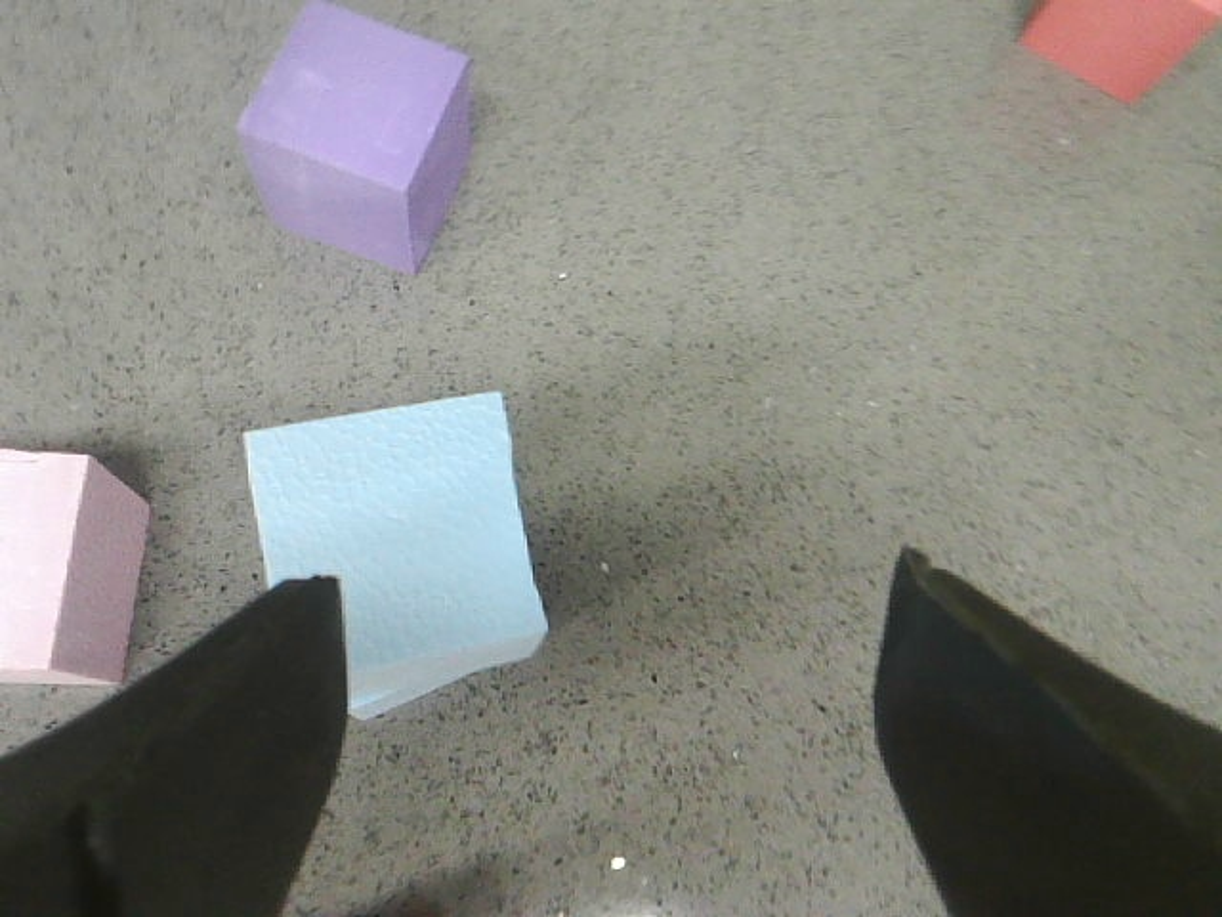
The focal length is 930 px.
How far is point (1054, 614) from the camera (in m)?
0.357
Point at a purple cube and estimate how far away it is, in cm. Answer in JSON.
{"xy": [354, 128], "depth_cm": 31.4}
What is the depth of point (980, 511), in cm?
36.7
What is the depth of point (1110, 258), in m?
0.419
